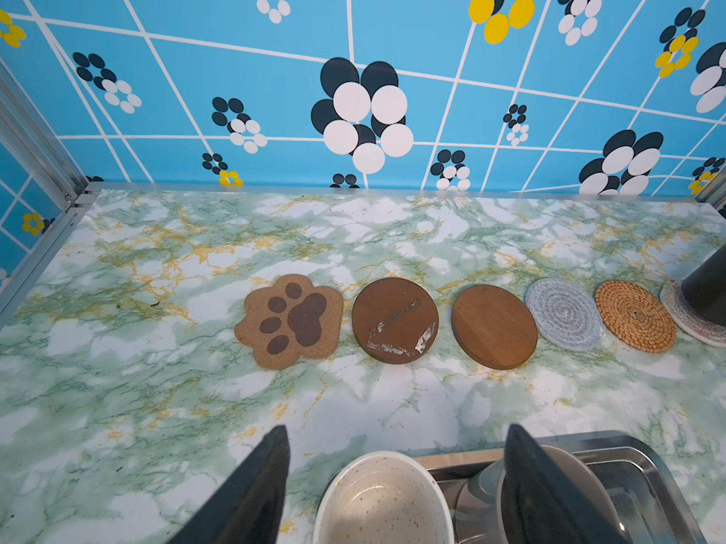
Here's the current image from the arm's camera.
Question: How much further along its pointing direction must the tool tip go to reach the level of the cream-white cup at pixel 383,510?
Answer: 94 mm

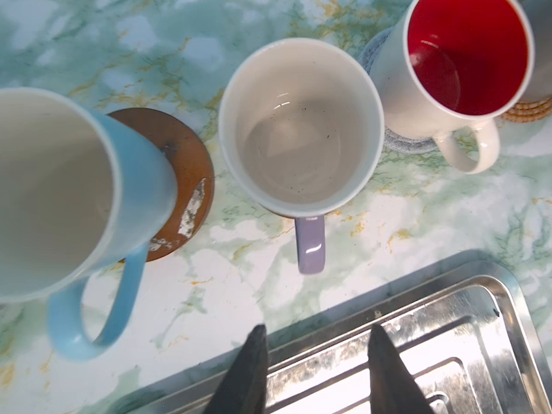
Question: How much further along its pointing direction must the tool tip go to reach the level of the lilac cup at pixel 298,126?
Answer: 169 mm

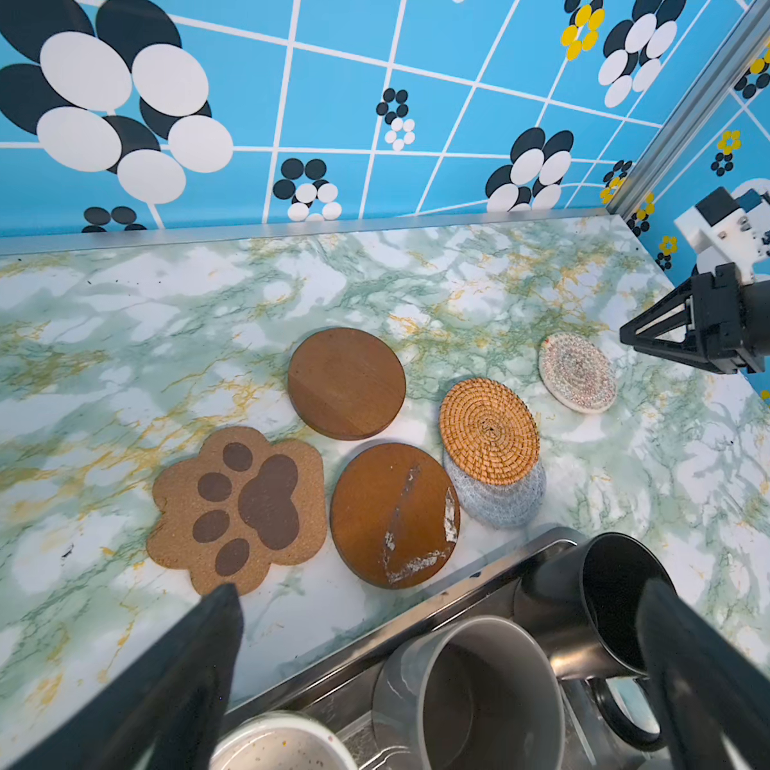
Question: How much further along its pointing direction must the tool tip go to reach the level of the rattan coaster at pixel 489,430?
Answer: 290 mm

